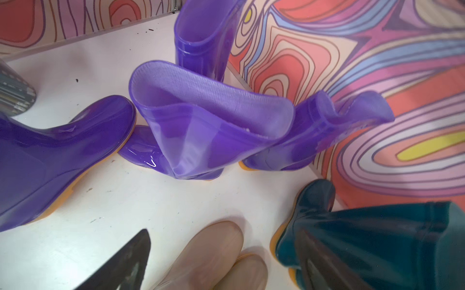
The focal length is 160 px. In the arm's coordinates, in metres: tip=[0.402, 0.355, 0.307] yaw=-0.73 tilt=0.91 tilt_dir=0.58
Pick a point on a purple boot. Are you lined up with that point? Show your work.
Purple boot: pixel (33, 186)
Going straight down, the gripper lands at: (181, 223)
Error right in the image ≈ -0.190 m
Error up in the image ≈ 0.040 m
Image right, in the arm's axes = (cos(yaw), sin(yaw)) = (cos(-0.73), sin(-0.73)) = (0.745, -0.667)
Image up, in the arm's axes = (-sin(yaw), cos(yaw)) = (0.667, 0.745)
Move = error right × image right + error up × image up = -0.190 × (0.745, -0.667) + 0.040 × (0.667, 0.745) = (-0.115, 0.157) m
Goal = tip + move = (0.402, 0.355) + (-0.115, 0.157) = (0.287, 0.512) m
Distance to move = √((-0.115)² + 0.157²) = 0.195 m
Lined up (within 0.02 m)? 0.195 ≥ 0.02, so no
